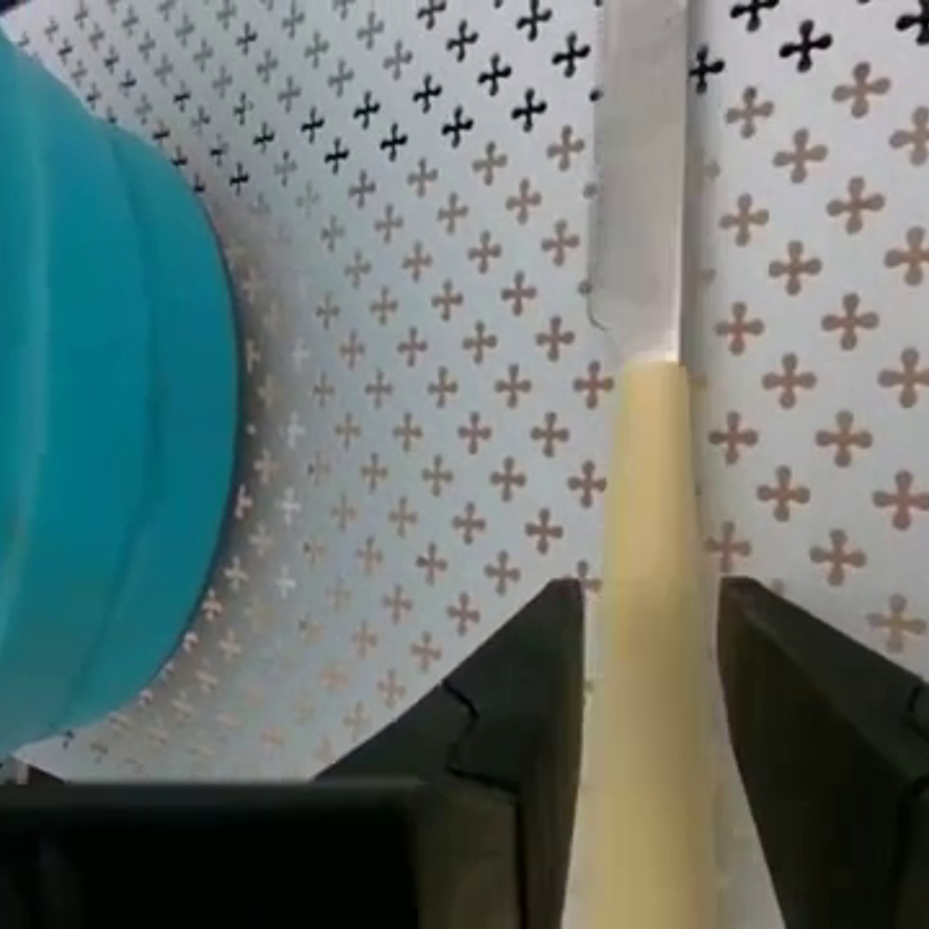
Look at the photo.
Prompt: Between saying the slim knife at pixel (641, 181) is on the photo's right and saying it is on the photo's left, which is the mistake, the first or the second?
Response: The second

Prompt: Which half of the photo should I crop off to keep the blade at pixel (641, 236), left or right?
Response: Left

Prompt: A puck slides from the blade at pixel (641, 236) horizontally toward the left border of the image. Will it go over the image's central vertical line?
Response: Yes

